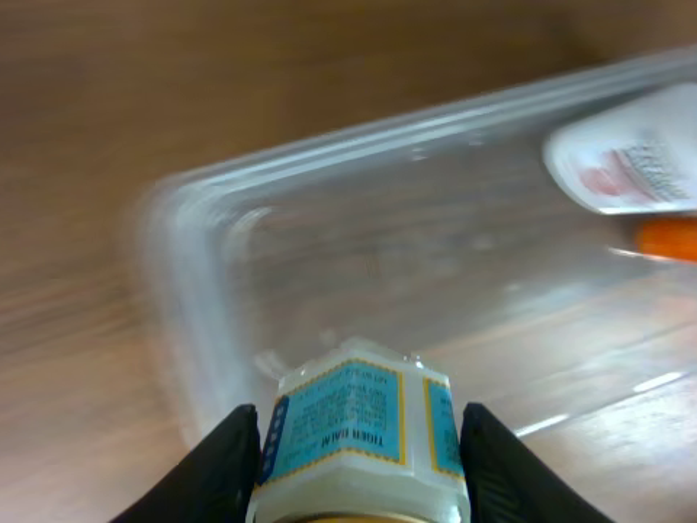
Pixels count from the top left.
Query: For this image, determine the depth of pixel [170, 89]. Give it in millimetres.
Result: I'd estimate 253 mm.
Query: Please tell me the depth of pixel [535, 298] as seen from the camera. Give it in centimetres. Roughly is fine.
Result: Looks like 29 cm.
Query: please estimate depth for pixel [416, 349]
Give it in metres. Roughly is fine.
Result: Somewhere near 0.28 m.
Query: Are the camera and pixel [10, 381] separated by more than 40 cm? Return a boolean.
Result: False
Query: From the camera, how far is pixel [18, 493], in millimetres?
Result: Approximately 259 mm.
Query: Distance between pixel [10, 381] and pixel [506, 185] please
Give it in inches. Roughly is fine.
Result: They're about 12 in apart.
